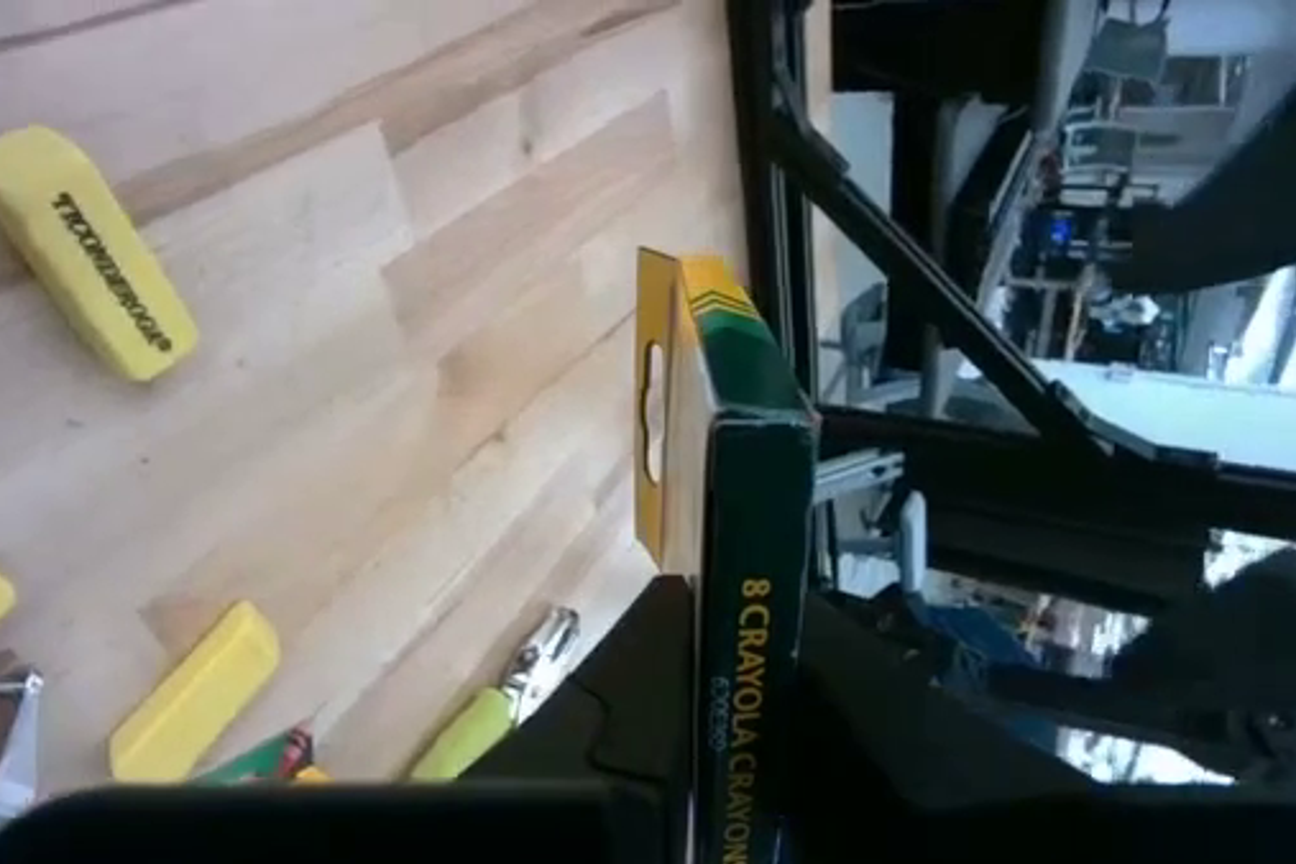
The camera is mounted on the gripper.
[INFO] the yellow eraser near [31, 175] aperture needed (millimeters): 24
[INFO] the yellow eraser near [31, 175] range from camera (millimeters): 177
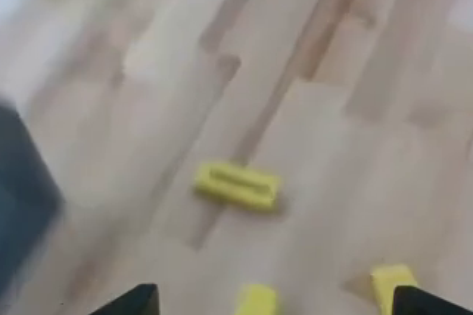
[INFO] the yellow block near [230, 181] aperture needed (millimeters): 24
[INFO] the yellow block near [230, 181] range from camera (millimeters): 309
